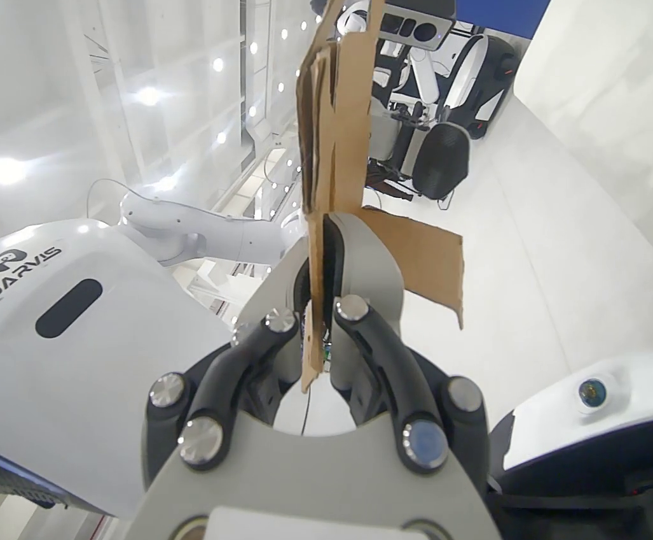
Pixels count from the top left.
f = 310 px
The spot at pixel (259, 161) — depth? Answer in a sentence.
Looking through the camera, the spot at pixel (259, 161) is about 672.0 centimetres away.
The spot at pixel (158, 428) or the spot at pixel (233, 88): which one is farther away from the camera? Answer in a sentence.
Looking at the spot at pixel (158, 428) and the spot at pixel (233, 88), the one further back is the spot at pixel (233, 88).
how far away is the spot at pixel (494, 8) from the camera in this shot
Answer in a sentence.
The camera is separated from the spot at pixel (494, 8) by 98.0 centimetres.
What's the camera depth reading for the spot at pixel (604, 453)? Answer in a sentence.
From the viewpoint of this photo, the spot at pixel (604, 453) is 51.6 centimetres away.
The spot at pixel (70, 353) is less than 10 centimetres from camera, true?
Nope.
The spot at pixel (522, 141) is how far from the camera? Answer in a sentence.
Measured from the camera, the spot at pixel (522, 141) is 164.0 centimetres away.
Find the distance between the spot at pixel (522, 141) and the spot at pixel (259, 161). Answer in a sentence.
Between the spot at pixel (522, 141) and the spot at pixel (259, 161), the distance is 598.1 centimetres.
